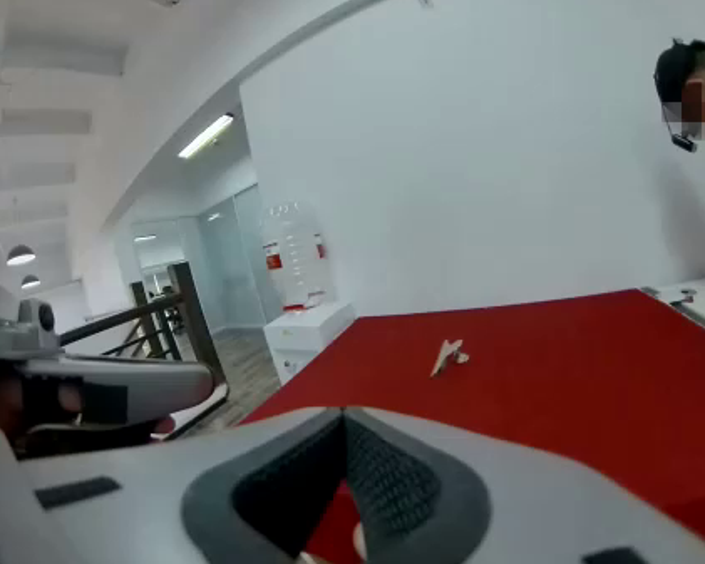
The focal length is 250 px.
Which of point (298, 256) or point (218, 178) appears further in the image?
point (218, 178)

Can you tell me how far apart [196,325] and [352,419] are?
242.3cm

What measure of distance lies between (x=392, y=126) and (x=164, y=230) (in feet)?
16.845

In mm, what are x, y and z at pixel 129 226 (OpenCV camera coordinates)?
(-4126, -1044, 3682)

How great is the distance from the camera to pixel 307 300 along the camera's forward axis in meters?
1.048

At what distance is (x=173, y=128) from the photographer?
1.436m

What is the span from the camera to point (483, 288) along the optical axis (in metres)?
0.926

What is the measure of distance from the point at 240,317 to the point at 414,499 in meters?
5.050

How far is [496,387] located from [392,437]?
0.549m

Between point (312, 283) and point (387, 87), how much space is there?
34.64 inches

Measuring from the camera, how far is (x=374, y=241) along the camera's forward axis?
1074 mm

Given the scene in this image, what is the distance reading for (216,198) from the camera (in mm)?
4085

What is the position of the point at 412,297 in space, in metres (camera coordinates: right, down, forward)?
(0.255, 0.063, 1.057)

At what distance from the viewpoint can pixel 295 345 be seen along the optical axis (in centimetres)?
99.8

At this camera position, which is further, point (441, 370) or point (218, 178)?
point (218, 178)

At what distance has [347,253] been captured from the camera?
114.1cm

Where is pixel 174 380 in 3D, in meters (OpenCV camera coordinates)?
(-0.098, 0.055, 0.116)

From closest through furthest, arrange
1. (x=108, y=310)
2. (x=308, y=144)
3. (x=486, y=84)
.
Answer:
(x=486, y=84) < (x=308, y=144) < (x=108, y=310)

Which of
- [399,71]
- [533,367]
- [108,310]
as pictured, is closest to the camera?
[533,367]

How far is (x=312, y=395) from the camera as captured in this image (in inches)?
25.18

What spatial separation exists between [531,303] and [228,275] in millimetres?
4727

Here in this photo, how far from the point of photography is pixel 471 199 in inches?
34.37

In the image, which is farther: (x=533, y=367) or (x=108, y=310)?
(x=108, y=310)
